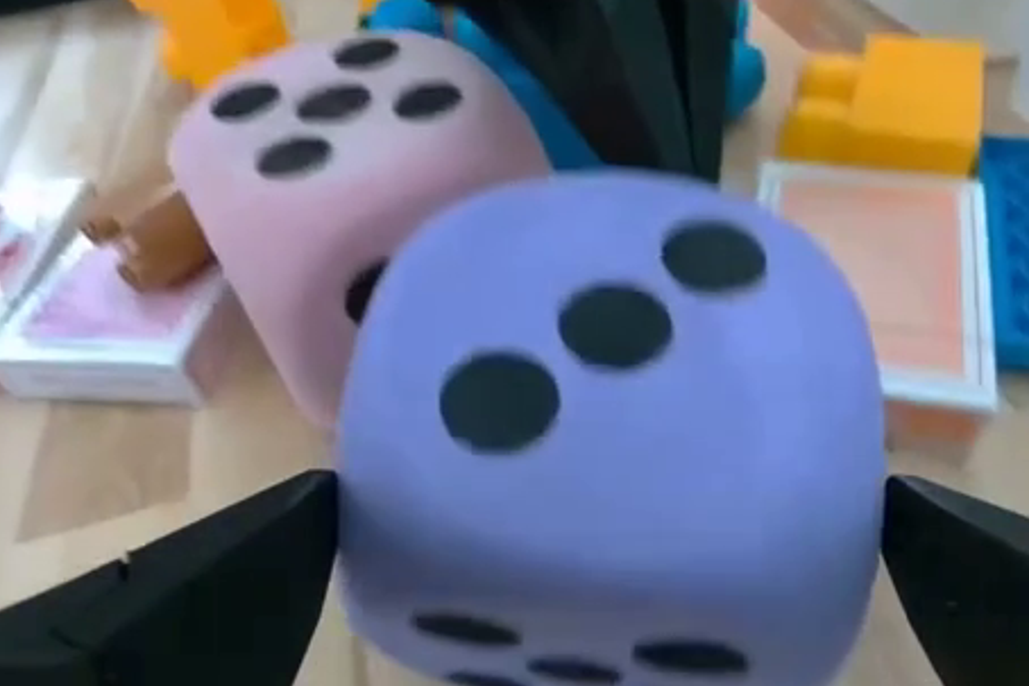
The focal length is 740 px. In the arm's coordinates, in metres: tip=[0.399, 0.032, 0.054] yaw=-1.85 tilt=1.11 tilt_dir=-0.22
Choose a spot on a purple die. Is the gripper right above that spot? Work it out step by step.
Purple die: at (613, 431)
Going straight down, the gripper lands at: (616, 501)
Offset right in the picture ~ 0.001 m
Offset up in the picture ~ 0.000 m
Picture right, in the arm's axes = (cos(yaw), sin(yaw)) = (cos(-1.85), sin(-1.85)) = (-0.276, -0.961)
Picture up, in the arm's axes = (-sin(yaw), cos(yaw)) = (0.961, -0.276)
Move = offset right * picture right + offset up * picture up = 0.001 * (-0.276, -0.961) + 0.000 * (0.961, -0.276) = (0.000, -0.001) m
Goal = tip + move = (0.399, 0.032) + (0.000, -0.001) = (0.399, 0.031) m
Distance to move = sqrt(0.000**2 + (-0.001)**2) = 0.001 m
Lined up (within 0.02 m)? 0.001 < 0.02, so yes
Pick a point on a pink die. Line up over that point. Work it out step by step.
Pink die: at (354, 132)
Going straight down, the gripper lands at: (616, 501)
Offset right in the picture ~ -0.052 m
Offset up in the picture ~ 0.089 m
Picture right, in the arm's axes = (cos(yaw), sin(yaw)) = (cos(-1.85), sin(-1.85)) = (-0.276, -0.961)
Picture up, in the arm's axes = (-sin(yaw), cos(yaw)) = (0.961, -0.276)
Move = offset right * picture right + offset up * picture up = -0.052 * (-0.276, -0.961) + 0.089 * (0.961, -0.276) = (0.100, 0.025) m
Goal = tip + move = (0.399, 0.032) + (0.100, 0.025) = (0.499, 0.057) m
Distance to move = sqrt(0.100**2 + 0.025**2) = 0.103 m
Lined up before the move (within 0.02 m)? 0.103 >= 0.02, so no
